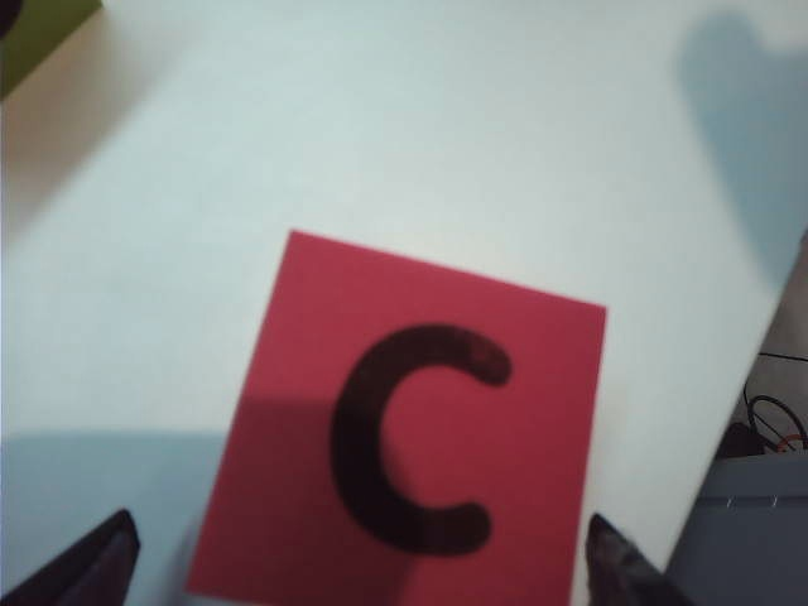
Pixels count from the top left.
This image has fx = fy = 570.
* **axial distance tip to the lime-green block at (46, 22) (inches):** 3.2
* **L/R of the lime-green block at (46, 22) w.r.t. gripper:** left
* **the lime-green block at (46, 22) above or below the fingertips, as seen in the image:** above
